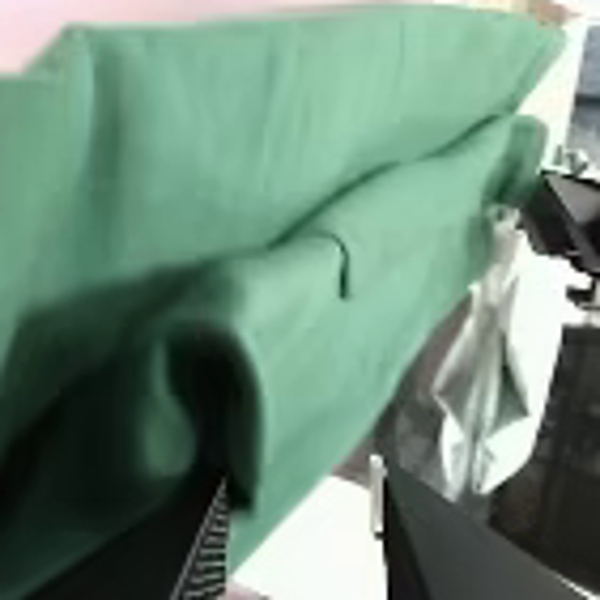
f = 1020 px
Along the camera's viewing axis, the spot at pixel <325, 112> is 33.1 cm out.
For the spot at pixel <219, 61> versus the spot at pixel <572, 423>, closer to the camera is the spot at pixel <219, 61>.
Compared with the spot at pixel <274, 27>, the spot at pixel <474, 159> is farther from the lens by 28.6 cm.
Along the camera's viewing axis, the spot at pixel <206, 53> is 24.2 cm out.
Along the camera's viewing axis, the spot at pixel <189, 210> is 24.4 cm out.
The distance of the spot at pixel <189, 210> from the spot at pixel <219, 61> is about 3.7 cm.
